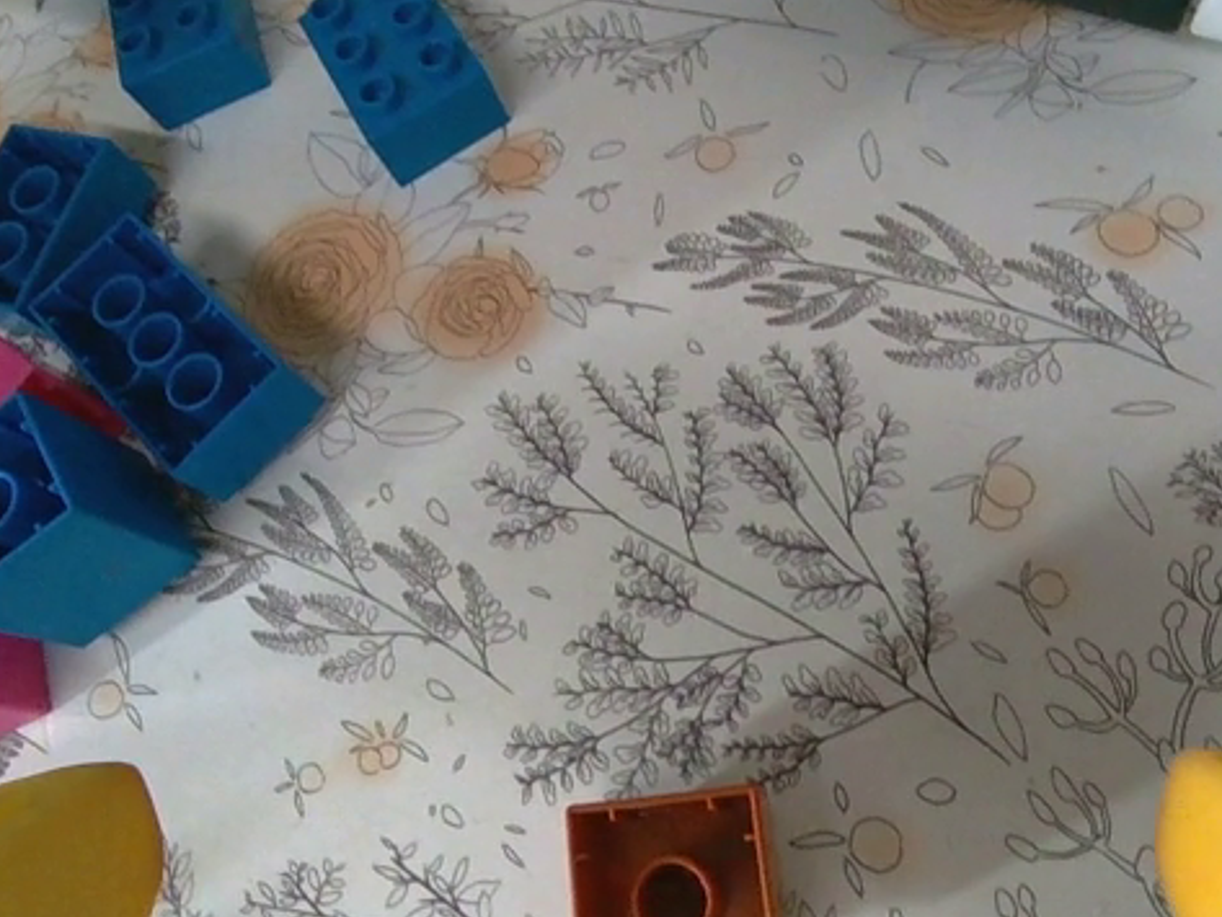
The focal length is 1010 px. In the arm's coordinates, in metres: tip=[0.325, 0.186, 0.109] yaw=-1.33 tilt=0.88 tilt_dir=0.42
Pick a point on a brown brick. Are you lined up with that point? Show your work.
Brown brick: pixel (675, 902)
Going straight down, the gripper lands at: (750, 835)
Gap right in the picture ≈ -0.013 m
Gap up in the picture ≈ -0.009 m
Picture right, in the arm's axes = (cos(yaw), sin(yaw)) = (cos(-1.33), sin(-1.33)) = (0.238, -0.971)
Picture up, in the arm's axes = (-sin(yaw), cos(yaw)) = (0.971, 0.238)
Move = gap right × picture right + gap up × picture up = -0.013 × (0.238, -0.971) + (-0.009) × (0.971, 0.238) = (-0.012, 0.010) m
Target = tip + move = (0.325, 0.186) + (-0.012, 0.010) = (0.313, 0.196) m
Length of the move = √((-0.012)² + 0.010²) = 0.016 m
Lined up (within 0.02 m)? 0.016 < 0.02, so yes
